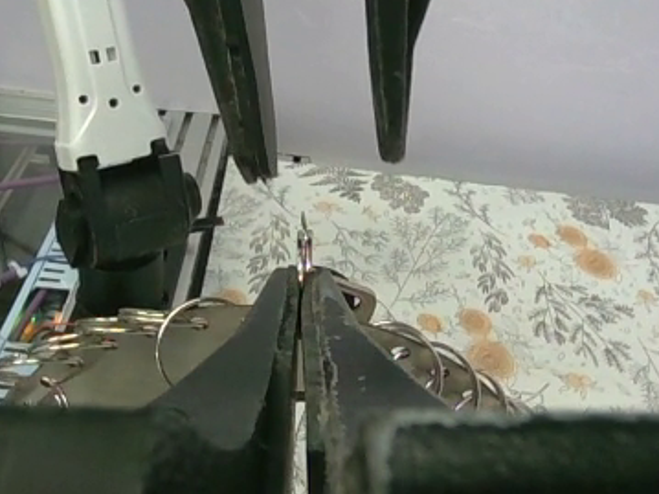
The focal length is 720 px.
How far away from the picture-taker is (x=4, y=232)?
61.2 centimetres

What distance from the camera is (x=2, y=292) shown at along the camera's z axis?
0.556 m

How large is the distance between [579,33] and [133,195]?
1.638 feet

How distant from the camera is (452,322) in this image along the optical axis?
1.965ft

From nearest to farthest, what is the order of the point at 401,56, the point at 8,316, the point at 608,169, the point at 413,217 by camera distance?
the point at 401,56
the point at 8,316
the point at 413,217
the point at 608,169

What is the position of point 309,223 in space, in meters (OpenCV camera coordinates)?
(-0.019, -0.023, 0.671)

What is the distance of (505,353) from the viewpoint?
22.83 inches

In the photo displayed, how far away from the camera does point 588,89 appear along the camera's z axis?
2.502 feet

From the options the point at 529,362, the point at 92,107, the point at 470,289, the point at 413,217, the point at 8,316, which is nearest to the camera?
the point at 92,107

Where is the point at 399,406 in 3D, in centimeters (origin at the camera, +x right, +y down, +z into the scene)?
(0.8, 1.7, 8.1)

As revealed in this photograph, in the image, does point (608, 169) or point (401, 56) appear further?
point (608, 169)

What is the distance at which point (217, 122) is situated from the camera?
78.4 cm

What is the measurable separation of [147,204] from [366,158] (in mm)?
400

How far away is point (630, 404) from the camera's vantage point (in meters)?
0.556

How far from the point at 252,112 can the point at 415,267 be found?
50.6cm

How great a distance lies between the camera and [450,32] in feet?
2.490

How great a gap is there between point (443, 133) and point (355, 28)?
0.159 m

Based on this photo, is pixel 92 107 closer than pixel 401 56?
No

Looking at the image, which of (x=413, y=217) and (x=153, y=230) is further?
(x=413, y=217)

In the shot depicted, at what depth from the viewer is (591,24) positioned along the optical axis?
2.346 feet

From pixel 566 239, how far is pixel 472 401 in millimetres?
267

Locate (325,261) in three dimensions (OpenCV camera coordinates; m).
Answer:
(-0.004, 0.012, 0.633)

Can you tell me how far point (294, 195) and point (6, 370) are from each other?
309 millimetres
